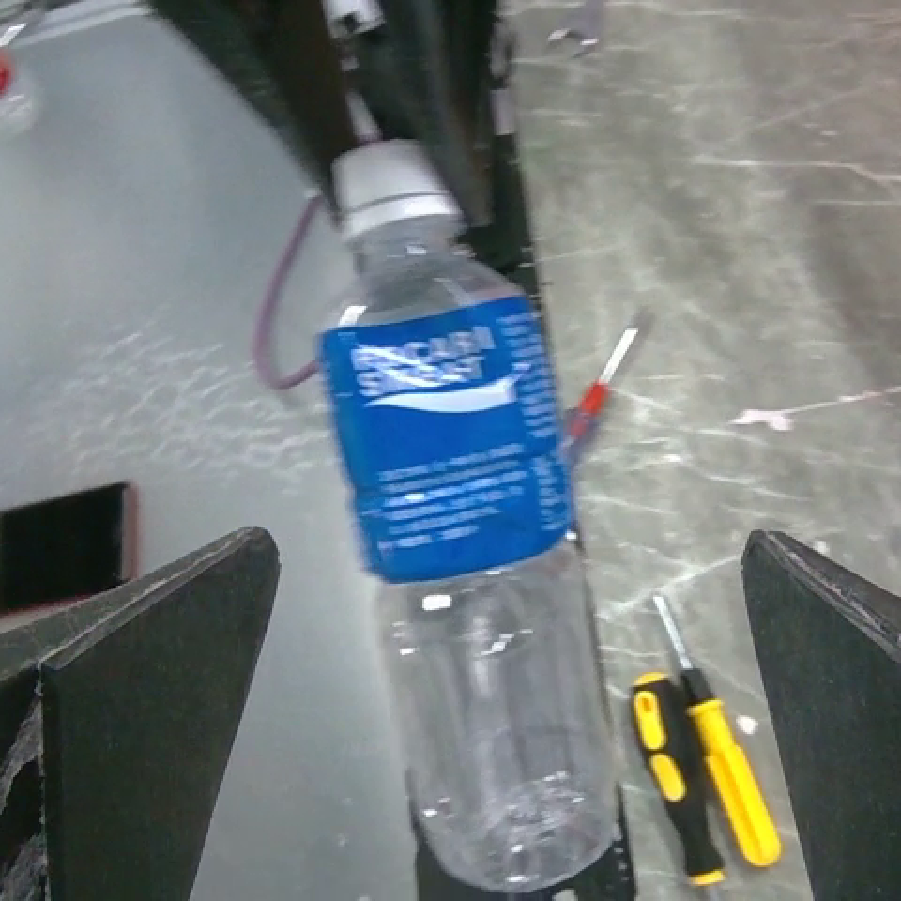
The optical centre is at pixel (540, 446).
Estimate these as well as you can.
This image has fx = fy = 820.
Locate the blue label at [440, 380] relative to the gripper fingertips. Express the answer as x, y, z in metres on the camera axes x right, y down, z forward. -> (-0.020, -0.036, 0.062)
